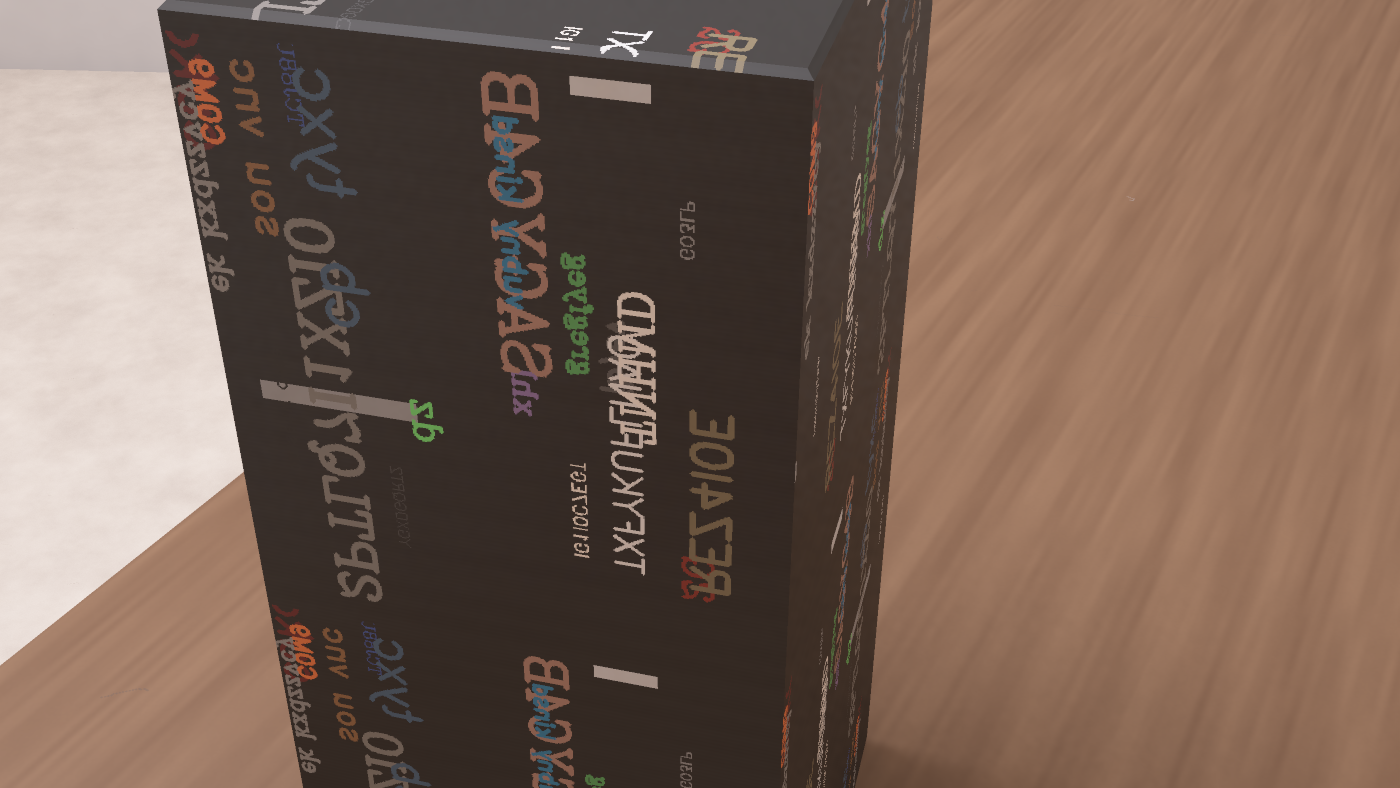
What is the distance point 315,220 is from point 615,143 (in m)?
0.035

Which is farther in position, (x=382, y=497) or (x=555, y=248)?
(x=382, y=497)

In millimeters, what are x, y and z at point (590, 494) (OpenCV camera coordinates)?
(-12, 11, 180)

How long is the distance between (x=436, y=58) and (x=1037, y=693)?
0.221 metres

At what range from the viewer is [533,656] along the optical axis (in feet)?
0.645

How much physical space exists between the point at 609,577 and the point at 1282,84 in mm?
474

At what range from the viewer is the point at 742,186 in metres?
0.155

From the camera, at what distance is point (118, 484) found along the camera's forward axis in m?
1.531

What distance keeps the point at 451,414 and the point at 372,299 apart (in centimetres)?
1.5

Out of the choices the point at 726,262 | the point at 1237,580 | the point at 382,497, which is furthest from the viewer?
the point at 1237,580

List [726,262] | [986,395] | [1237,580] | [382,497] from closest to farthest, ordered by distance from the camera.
[726,262], [382,497], [1237,580], [986,395]

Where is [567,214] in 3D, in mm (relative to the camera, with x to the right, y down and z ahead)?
(-13, -18, 161)

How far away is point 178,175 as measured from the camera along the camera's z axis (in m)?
2.055

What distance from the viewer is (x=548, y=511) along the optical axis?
0.183 meters

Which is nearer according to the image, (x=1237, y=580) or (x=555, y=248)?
(x=555, y=248)

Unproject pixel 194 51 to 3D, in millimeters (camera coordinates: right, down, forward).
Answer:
(-50, -34, 162)

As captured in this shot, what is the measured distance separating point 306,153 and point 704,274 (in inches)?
1.66

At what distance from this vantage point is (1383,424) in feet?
1.353

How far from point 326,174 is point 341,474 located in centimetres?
3.9

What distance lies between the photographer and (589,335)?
0.169m

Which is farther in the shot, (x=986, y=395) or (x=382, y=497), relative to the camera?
(x=986, y=395)

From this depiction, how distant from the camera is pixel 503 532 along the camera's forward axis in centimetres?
18.7

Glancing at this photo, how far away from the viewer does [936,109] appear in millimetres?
567
